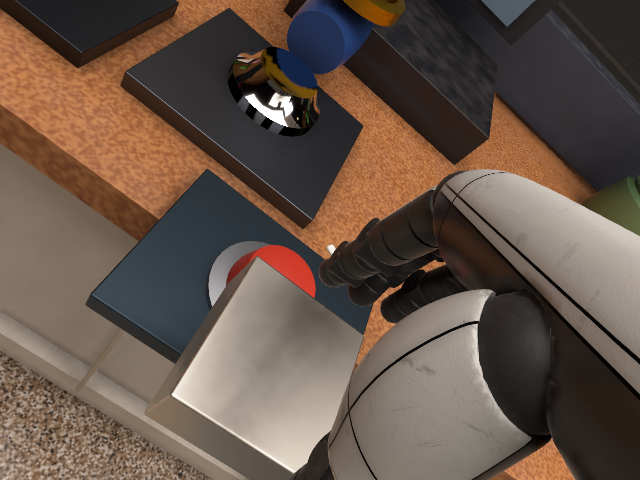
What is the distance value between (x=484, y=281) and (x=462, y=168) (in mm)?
876

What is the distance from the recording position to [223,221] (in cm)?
48.9

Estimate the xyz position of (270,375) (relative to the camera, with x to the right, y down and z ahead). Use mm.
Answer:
(-30, 82, 270)

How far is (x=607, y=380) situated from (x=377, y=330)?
0.51 meters

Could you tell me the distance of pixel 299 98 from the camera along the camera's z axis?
596 mm

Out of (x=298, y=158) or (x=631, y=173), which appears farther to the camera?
(x=631, y=173)

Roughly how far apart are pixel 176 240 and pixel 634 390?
0.42 metres

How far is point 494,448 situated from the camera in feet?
0.32

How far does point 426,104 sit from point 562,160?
717 mm

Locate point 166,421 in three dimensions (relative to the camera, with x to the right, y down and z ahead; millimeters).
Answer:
(-89, 106, 260)

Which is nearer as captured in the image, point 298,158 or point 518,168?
point 298,158

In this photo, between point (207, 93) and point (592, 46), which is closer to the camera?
point (207, 93)

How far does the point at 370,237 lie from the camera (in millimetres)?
218

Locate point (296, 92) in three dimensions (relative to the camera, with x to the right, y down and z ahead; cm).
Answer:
(-3.1, -19.7, 59.6)

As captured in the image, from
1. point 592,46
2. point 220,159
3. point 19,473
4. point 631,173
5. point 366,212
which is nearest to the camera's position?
point 220,159

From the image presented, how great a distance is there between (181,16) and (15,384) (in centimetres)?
100.9

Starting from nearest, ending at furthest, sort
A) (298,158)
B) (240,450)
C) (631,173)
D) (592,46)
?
(240,450) → (298,158) → (631,173) → (592,46)

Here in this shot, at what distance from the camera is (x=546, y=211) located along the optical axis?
0.372ft

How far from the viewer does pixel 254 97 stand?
1.914 ft

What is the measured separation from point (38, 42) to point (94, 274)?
0.43m

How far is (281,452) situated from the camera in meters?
0.25

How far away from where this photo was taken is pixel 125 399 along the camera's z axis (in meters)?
1.13

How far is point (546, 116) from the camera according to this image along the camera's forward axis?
1265 millimetres
